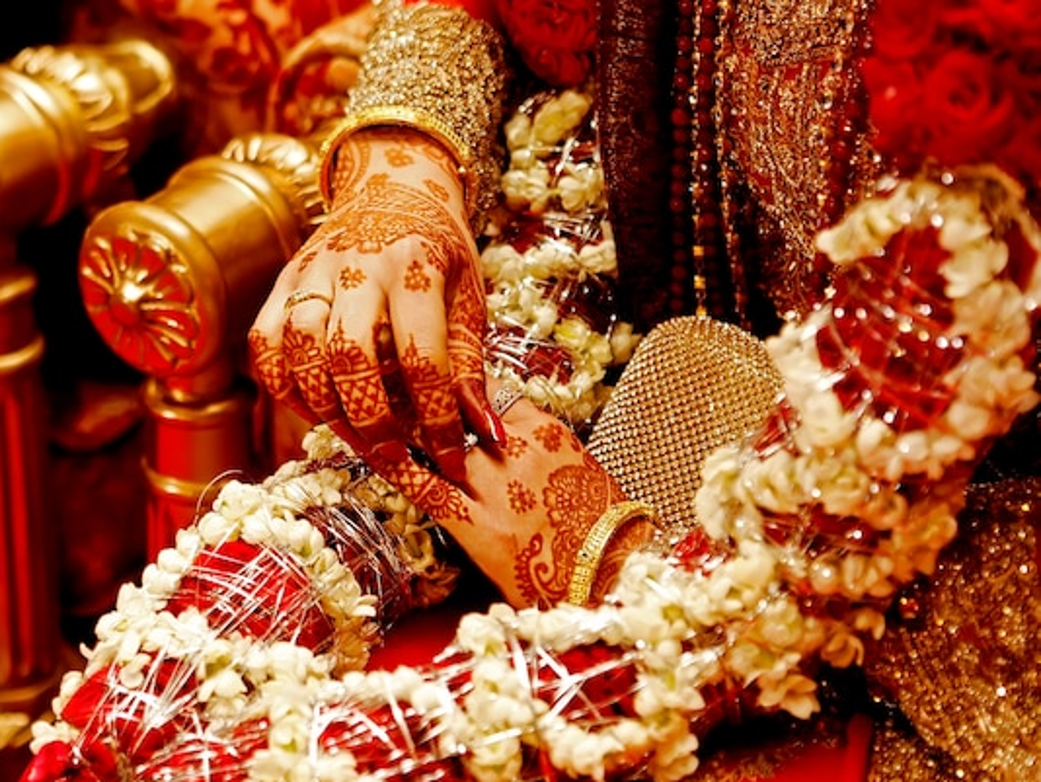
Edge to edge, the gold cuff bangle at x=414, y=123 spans 0.062 m.
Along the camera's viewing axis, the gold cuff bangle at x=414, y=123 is 1.038 m out.
